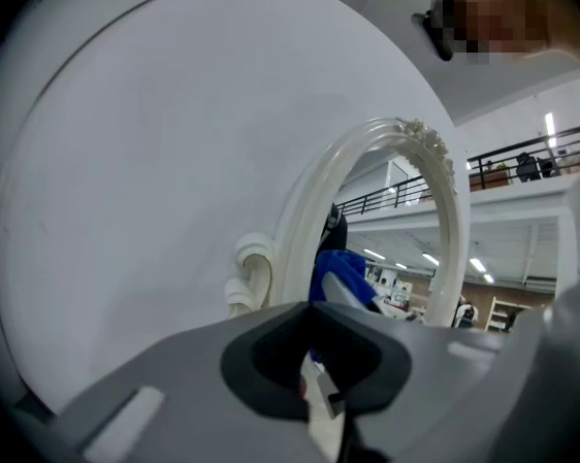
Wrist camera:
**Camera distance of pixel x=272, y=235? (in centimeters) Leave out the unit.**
21.4

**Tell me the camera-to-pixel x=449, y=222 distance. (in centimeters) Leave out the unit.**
32.8

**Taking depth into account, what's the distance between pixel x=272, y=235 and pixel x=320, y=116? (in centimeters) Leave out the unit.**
22.4

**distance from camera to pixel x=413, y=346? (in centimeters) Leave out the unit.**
4.3

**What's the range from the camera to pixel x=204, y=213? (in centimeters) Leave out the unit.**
20.2

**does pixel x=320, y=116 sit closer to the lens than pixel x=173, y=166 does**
No

